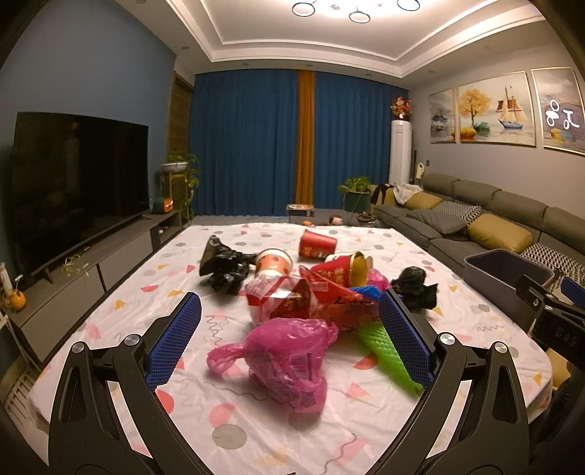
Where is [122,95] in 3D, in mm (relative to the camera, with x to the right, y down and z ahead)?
(-1446, -1186, 1226)

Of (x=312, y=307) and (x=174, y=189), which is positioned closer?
(x=312, y=307)

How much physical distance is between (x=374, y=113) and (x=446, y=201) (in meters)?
1.92

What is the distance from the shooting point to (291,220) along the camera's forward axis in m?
1.85

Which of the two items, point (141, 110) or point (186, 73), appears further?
point (186, 73)

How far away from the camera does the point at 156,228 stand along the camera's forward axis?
1.64m

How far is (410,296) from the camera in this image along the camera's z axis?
0.33m

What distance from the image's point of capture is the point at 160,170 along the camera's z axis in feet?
7.03

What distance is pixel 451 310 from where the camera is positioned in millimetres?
311

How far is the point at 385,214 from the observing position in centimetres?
237.8

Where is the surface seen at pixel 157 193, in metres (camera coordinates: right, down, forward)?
(-1.485, -0.443, 2.142)

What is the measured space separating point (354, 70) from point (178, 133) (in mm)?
2783

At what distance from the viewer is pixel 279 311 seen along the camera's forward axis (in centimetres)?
28.1

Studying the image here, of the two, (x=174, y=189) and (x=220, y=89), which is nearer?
(x=174, y=189)

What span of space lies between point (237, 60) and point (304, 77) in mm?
1071

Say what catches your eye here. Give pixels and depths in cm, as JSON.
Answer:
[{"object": "pink bag", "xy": [285, 360], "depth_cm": 18.6}]

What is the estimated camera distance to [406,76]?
2.45m

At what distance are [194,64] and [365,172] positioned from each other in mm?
3164
